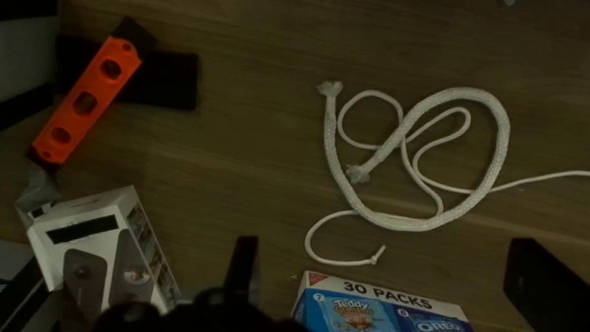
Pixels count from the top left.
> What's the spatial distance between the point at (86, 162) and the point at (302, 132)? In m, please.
It's about 0.281 m.
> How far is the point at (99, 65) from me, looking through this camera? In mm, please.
Roughly 518 mm from the viewpoint.
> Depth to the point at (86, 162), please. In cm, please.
59.6 cm or so.
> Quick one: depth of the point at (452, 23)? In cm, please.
52.0 cm from the camera.
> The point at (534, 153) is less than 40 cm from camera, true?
no
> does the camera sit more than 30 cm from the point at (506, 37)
yes
